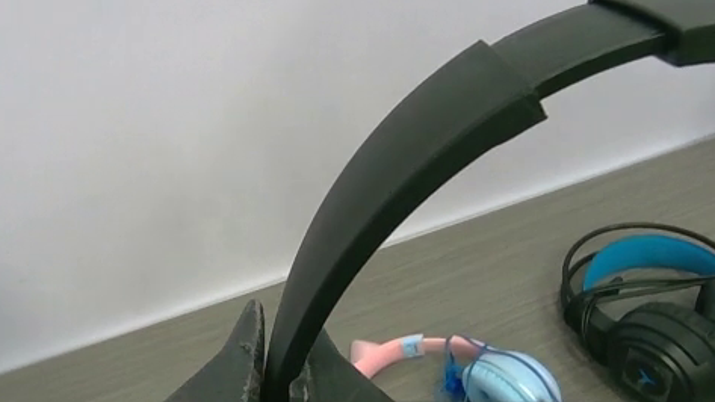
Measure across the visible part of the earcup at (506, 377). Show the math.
True size ≈ 7.7 cm
Opposite edges: (463, 376), (553, 379)
Size in pixels = √((553 − 463)² + (379 − 376)²) = 90 px
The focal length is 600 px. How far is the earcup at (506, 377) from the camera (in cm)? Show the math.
Depth = focal length × true size ÷ size in pixels = 600 × 7.7 ÷ 90 = 51.3 cm
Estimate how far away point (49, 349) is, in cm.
69.6
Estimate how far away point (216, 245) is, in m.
0.679
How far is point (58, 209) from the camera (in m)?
0.588
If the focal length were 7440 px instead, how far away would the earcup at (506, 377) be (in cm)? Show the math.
Depth = focal length × true size ÷ size in pixels = 7440 × 7.7 ÷ 90 = 636.5 cm
